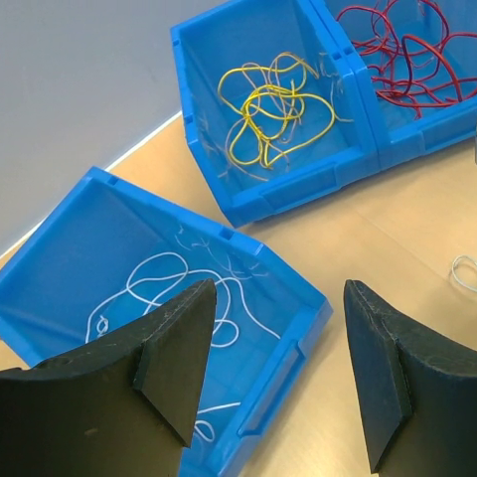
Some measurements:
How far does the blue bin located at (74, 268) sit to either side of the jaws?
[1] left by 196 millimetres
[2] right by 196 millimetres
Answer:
[1]
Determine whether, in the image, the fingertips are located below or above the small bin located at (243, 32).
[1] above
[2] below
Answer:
[2]
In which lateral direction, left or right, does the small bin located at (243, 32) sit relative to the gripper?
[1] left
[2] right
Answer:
[1]
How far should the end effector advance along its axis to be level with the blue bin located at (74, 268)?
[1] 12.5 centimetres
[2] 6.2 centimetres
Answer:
[1]
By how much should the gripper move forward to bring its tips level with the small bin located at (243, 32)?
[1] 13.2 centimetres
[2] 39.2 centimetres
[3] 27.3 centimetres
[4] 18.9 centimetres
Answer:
[2]
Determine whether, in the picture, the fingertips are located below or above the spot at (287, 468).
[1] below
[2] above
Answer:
[2]
